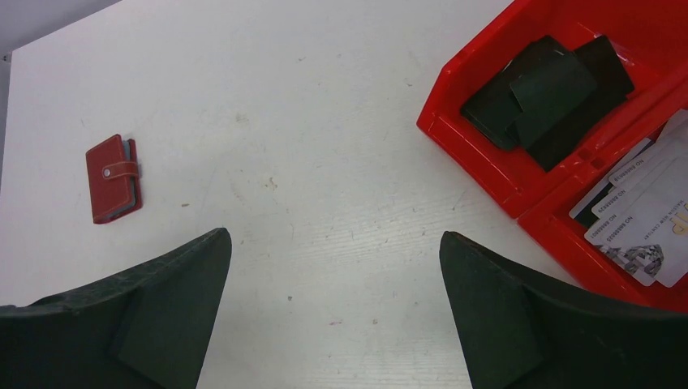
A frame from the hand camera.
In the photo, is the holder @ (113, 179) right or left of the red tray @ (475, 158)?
left
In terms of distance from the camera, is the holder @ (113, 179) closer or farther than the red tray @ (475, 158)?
farther
